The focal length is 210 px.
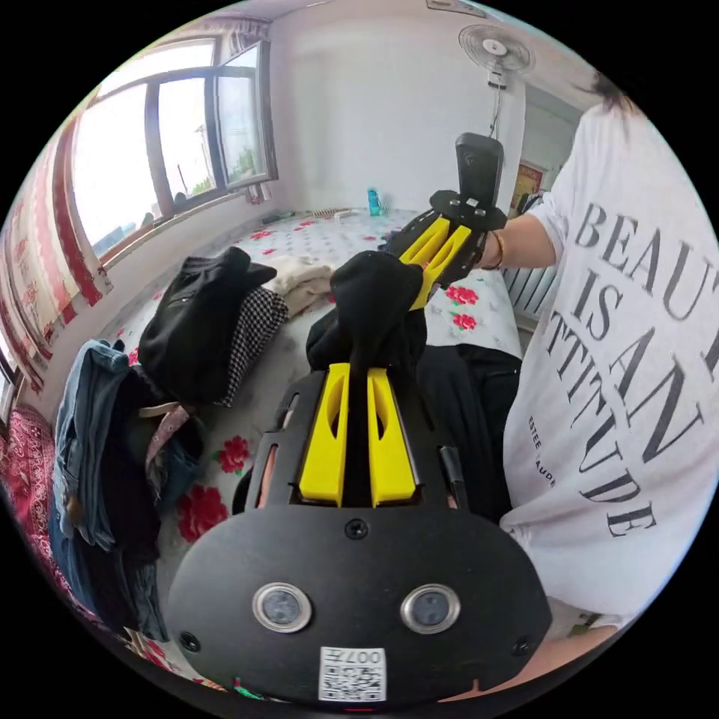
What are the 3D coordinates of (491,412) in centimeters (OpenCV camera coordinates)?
(32.5, 11.7, 46.4)

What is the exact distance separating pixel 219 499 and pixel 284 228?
200.1cm

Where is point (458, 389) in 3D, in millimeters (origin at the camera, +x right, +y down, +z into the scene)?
(232, 56, 476)

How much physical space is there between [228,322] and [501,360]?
779mm

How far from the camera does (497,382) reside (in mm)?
517

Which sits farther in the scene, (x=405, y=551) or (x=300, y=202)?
(x=300, y=202)

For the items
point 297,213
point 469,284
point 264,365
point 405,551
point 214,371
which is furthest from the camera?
point 297,213

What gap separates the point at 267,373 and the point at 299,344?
142 mm

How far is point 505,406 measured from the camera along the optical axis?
47.3 centimetres

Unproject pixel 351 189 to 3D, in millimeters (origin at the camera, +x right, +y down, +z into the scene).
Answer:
(-107, -1689, 1595)

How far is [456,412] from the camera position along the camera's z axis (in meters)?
0.445

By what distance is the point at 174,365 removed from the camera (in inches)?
14.35

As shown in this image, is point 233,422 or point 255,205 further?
point 255,205

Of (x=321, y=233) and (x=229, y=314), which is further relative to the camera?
(x=321, y=233)

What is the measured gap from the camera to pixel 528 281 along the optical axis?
1.630 metres

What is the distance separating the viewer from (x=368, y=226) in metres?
1.458

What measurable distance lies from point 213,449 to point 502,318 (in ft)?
3.544

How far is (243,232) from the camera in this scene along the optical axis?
5.242 ft

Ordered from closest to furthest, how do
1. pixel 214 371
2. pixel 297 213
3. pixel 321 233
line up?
pixel 214 371 < pixel 321 233 < pixel 297 213

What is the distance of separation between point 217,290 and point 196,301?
6.3 centimetres

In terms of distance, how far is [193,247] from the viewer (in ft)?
4.073

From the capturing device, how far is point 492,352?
0.588 meters

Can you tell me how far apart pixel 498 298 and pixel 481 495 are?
2.760 ft
